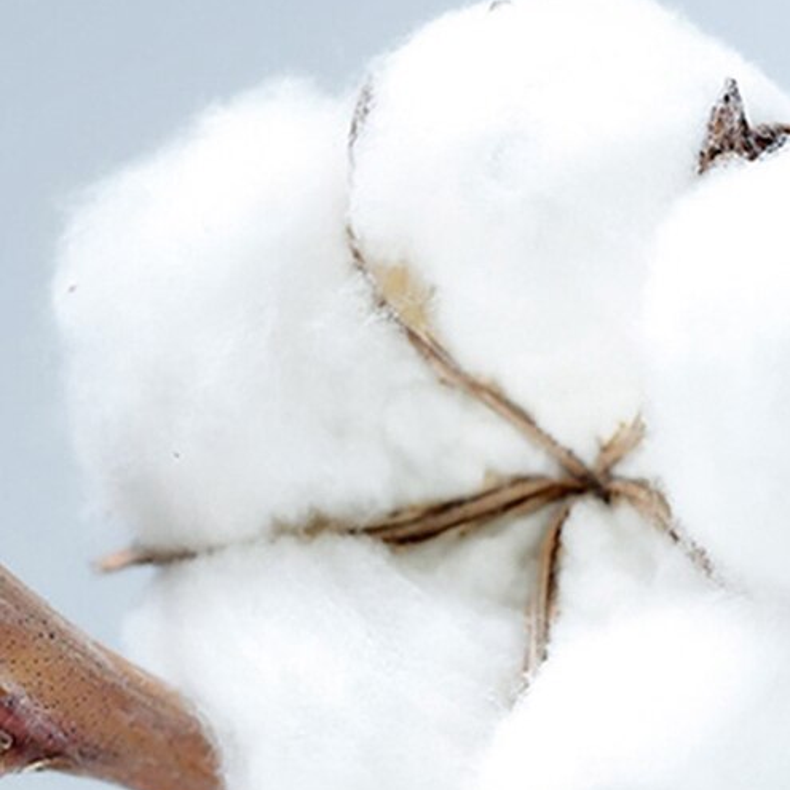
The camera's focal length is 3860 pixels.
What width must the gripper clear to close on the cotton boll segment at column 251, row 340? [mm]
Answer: 28 mm
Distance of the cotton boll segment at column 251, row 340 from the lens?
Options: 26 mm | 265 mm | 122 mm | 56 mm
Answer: 265 mm
